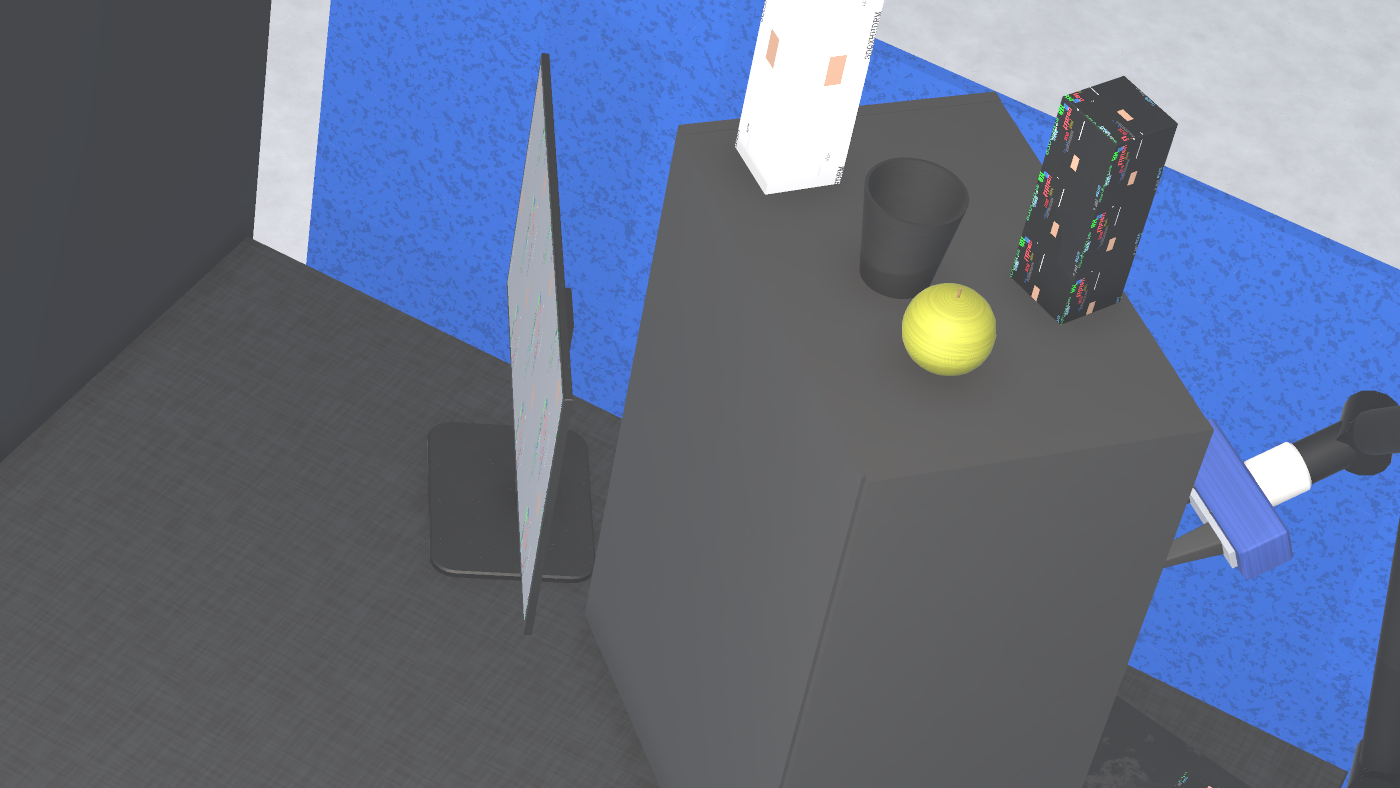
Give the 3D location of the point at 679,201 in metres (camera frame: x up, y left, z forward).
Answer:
(0.170, 0.018, 2.790)

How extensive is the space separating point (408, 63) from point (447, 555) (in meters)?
0.611

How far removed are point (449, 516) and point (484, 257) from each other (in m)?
0.466

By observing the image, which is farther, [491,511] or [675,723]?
[491,511]

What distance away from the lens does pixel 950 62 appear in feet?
17.680

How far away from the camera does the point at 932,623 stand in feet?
8.680

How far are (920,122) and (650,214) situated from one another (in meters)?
0.679

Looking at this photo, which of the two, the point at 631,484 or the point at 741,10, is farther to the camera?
the point at 741,10

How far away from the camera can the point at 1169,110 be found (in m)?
5.386

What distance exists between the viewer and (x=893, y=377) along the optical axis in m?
2.580

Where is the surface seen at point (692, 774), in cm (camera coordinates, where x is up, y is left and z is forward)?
(-35.5, 0.7, 295.3)

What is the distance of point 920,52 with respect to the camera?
539.7 cm

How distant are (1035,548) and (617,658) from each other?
625 mm

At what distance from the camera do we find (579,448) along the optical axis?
132.14 inches

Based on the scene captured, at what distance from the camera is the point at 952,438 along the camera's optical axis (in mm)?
2538

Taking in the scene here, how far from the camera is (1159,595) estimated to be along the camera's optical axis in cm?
342.4

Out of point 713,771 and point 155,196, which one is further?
point 155,196
